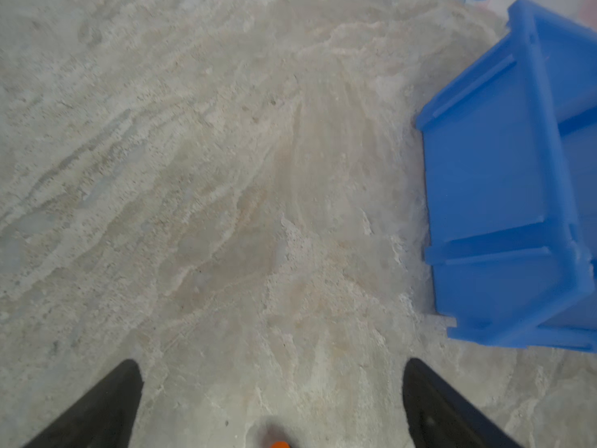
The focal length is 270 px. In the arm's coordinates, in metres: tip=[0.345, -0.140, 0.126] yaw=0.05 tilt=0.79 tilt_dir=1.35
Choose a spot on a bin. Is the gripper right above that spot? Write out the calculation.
Bin: at (544, 133)
Going straight down, the gripper lands at: (230, 334)
Error right in the picture ≈ 0.184 m
Error up in the picture ≈ 0.117 m
Picture right, in the arm's axes = (cos(yaw), sin(yaw)) = (cos(0.05), sin(0.05)) = (0.999, 0.050)
Picture up, in the arm's axes = (-sin(yaw), cos(yaw)) = (-0.050, 0.999)
Move = error right × picture right + error up × picture up = 0.184 × (0.999, 0.050) + 0.117 × (-0.050, 0.999) = (0.178, 0.126) m
Goal = tip + move = (0.345, -0.140) + (0.178, 0.126) = (0.523, -0.014) m
Length of the move = √(0.178² + 0.126²) = 0.218 m
Lined up (within 0.02 m)? 0.218 ≥ 0.02, so no
